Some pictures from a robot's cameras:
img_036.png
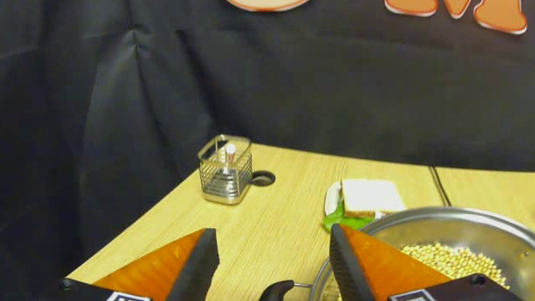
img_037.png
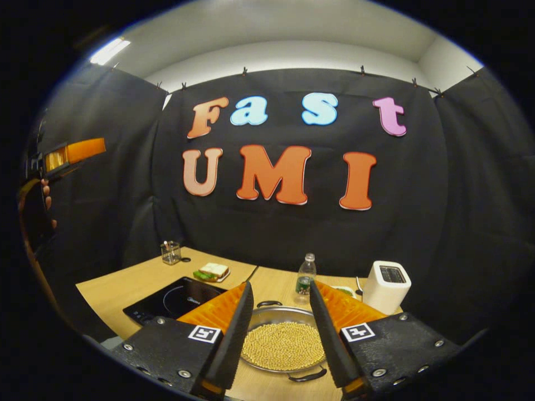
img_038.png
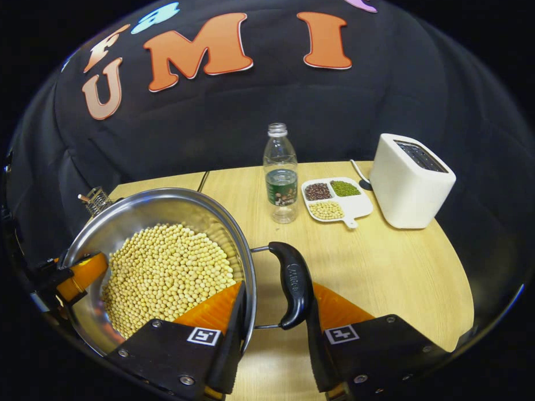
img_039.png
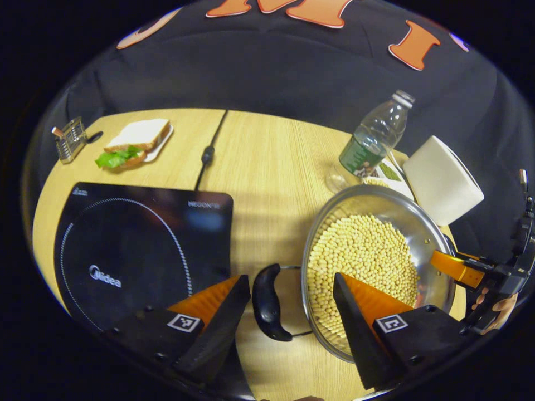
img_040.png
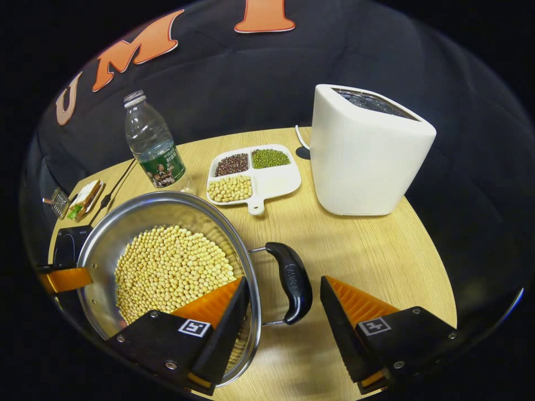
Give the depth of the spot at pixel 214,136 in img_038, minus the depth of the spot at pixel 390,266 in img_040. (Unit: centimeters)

40.2 cm.

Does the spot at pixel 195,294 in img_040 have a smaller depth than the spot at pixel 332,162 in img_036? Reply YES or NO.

YES.

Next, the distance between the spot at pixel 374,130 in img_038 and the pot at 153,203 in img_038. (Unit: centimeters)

About 67.7 cm.

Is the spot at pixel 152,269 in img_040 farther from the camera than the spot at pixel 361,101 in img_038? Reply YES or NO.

NO.

